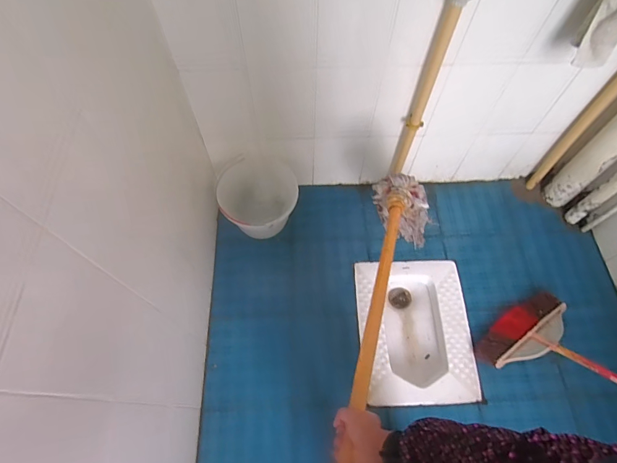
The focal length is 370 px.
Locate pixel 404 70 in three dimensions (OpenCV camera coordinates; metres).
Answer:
(0.285, -0.478, 1.097)

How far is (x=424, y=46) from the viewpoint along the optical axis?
100.2 cm

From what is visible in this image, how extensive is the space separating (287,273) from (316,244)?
167 mm

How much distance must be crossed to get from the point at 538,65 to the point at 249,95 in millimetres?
865

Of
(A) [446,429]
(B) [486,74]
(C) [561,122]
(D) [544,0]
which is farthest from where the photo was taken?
(C) [561,122]

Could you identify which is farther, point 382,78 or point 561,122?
point 561,122

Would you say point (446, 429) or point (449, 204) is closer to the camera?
point (446, 429)

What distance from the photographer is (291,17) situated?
925mm

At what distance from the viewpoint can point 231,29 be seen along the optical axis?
940 mm

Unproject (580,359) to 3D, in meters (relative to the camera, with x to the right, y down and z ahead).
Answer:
(0.826, 0.390, 1.118)

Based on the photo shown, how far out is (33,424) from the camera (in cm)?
47.2

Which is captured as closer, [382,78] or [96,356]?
[96,356]

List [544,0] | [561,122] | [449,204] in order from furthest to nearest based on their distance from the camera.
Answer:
[449,204], [561,122], [544,0]

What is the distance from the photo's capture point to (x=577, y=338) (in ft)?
4.141

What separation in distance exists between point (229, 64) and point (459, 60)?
0.730 metres

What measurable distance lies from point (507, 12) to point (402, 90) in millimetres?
332

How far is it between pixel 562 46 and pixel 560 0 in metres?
0.126

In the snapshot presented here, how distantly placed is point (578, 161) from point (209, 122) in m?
1.366

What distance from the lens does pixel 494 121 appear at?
1316mm

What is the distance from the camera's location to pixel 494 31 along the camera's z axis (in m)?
1.073

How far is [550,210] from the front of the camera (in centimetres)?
159.3

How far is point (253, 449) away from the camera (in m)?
1.131

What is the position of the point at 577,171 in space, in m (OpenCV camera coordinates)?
(1.044, -0.231, 1.428)
